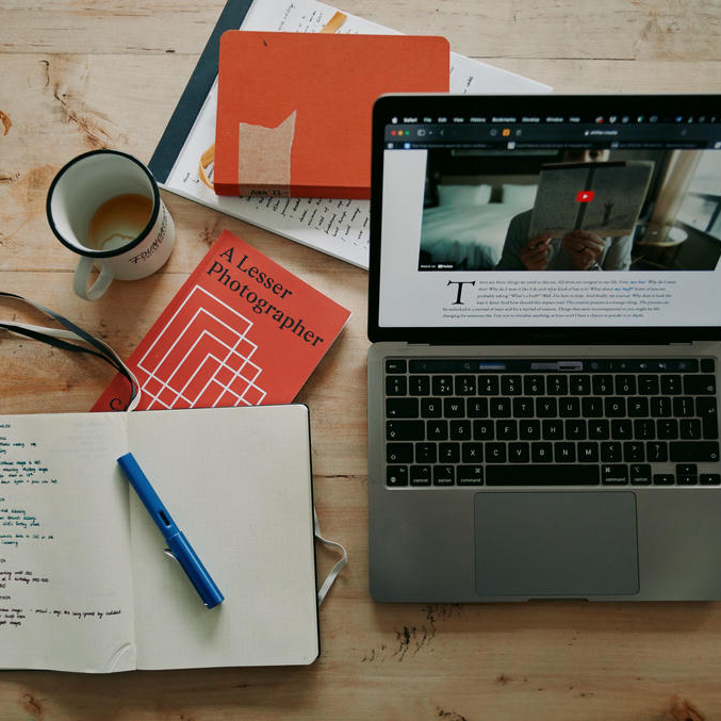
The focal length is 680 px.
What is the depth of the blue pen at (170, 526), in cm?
64.7
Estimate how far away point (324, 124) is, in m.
0.71
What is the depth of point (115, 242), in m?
0.65
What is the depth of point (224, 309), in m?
0.70
